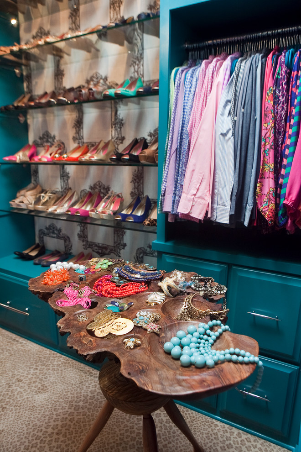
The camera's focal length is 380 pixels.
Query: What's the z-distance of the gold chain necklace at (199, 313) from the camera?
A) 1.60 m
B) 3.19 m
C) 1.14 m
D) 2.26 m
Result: C)
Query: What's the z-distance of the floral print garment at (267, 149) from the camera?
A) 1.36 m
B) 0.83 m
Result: A)
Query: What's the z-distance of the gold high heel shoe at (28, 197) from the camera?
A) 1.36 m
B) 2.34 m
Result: B)
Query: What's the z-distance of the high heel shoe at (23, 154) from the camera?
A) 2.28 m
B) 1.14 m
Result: A)
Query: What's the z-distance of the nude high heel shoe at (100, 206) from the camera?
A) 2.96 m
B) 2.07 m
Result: B)
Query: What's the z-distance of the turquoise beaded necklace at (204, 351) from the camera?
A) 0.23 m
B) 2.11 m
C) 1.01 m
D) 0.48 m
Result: C)
